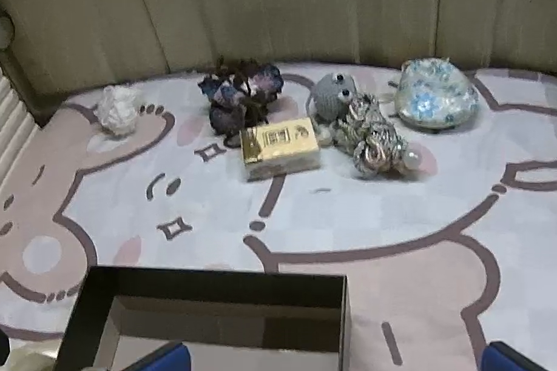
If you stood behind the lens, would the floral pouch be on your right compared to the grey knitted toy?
Yes.

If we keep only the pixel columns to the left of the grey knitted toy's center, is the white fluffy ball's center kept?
Yes.

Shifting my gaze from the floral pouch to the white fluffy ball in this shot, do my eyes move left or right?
Left.

